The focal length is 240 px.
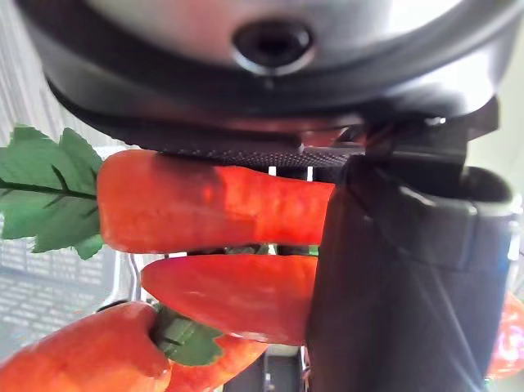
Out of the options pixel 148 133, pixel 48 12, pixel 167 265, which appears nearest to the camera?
pixel 48 12

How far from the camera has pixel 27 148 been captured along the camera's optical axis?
7.5 centimetres

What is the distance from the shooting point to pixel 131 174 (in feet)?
0.253

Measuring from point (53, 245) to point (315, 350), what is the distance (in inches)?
3.36

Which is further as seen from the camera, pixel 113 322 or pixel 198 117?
pixel 113 322

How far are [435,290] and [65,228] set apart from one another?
0.336ft

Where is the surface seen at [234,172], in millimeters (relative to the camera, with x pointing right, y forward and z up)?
(-13, 83, 13)

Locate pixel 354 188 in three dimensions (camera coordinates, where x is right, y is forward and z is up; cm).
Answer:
(1.7, 5.1, 0.4)

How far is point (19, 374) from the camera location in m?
0.070

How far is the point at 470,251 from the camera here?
0.137 feet

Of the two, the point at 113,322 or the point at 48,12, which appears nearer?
the point at 48,12

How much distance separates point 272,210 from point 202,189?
0.96 inches

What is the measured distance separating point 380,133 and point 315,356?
0.057 metres

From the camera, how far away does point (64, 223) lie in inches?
3.08

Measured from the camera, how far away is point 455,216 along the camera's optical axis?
0.042 m

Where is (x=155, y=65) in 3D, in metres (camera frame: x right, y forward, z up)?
(-0.021, 0.044, 0.026)

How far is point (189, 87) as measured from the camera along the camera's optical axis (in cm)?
4.6

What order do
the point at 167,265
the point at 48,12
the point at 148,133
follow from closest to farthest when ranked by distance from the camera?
the point at 48,12, the point at 148,133, the point at 167,265

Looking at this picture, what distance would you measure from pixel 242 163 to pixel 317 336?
57 mm

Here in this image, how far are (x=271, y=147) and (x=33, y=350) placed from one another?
0.100 meters

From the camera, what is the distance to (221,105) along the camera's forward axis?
0.159ft

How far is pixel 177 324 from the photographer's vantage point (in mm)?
91
